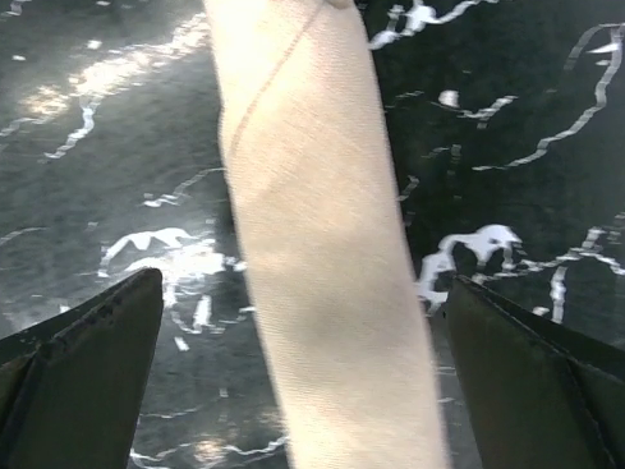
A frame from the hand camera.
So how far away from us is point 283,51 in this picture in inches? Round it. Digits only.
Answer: 6
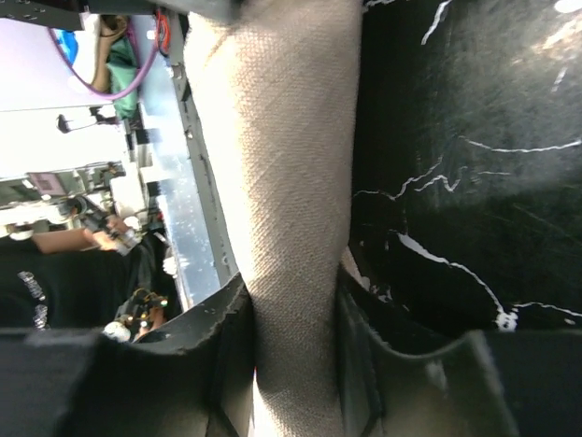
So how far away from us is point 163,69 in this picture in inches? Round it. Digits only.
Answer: 16
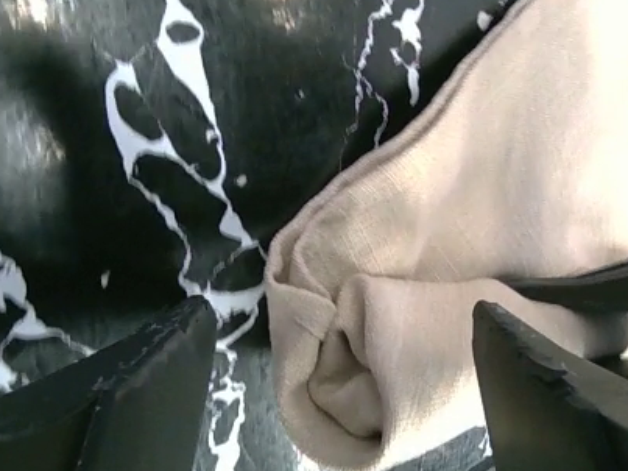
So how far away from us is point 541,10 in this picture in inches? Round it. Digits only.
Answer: 8
